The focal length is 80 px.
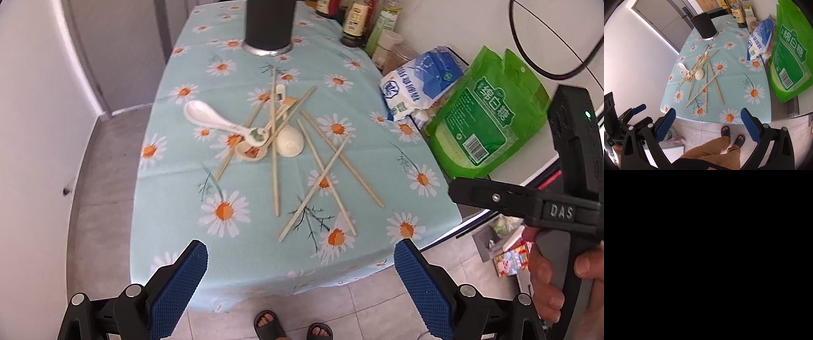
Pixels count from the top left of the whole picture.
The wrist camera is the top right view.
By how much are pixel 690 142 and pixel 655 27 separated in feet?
7.506

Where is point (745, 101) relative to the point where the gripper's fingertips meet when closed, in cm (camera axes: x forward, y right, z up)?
(7.4, 10.6, -0.5)

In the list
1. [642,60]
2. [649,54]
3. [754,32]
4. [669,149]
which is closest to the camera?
[754,32]

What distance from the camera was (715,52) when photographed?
1.130 feet

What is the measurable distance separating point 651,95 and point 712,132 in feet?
4.072

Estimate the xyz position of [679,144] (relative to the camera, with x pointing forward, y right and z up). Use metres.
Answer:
(1.047, -0.476, -0.966)

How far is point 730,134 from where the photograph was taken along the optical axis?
0.898m

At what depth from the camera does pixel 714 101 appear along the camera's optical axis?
248 millimetres

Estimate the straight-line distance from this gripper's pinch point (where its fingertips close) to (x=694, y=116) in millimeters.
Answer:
151

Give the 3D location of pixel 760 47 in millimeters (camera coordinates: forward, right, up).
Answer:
(199, 175, 129)

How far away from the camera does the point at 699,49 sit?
414mm

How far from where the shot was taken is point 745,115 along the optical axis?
0.302ft

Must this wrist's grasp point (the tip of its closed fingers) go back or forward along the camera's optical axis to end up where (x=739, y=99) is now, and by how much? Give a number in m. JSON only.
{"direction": "forward", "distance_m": 0.085}

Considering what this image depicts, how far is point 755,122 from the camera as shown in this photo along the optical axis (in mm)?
70

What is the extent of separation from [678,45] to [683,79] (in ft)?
5.333

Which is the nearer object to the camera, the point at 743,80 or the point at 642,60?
the point at 743,80

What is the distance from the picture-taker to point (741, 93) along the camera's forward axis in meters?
0.220

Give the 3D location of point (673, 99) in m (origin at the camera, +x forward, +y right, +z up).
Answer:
(0.339, -0.155, -0.060)

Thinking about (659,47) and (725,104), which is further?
(659,47)

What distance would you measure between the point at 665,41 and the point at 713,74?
177.9cm

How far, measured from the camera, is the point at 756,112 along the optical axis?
0.177m

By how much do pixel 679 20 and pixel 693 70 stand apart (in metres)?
1.359

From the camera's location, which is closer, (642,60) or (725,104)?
(725,104)

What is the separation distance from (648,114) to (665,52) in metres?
1.338

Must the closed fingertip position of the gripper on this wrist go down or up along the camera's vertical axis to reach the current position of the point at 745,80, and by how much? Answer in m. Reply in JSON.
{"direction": "up", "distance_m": 0.057}

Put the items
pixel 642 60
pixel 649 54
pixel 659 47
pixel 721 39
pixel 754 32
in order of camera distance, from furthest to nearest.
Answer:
1. pixel 659 47
2. pixel 649 54
3. pixel 642 60
4. pixel 721 39
5. pixel 754 32

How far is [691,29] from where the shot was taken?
1188mm
